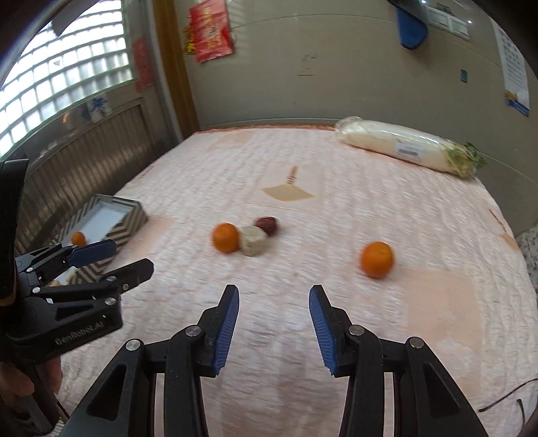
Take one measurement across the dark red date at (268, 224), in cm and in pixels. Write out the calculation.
Physical span ≈ 2.6 cm
Endpoints: (259, 217), (277, 231)
Span in the image = √((277 - 259)² + (231 - 217)²) = 23 px
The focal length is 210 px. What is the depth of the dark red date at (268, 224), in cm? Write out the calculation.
Distance = focal length × physical span / span in the image = 210 × 2.6 / 23 = 23.7 cm
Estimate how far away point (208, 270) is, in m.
0.212
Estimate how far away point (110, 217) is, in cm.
32.4
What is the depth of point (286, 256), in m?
0.213
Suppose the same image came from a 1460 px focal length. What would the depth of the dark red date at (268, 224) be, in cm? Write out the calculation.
Distance = focal length × physical span / span in the image = 1460 × 2.6 / 23 = 165.0 cm
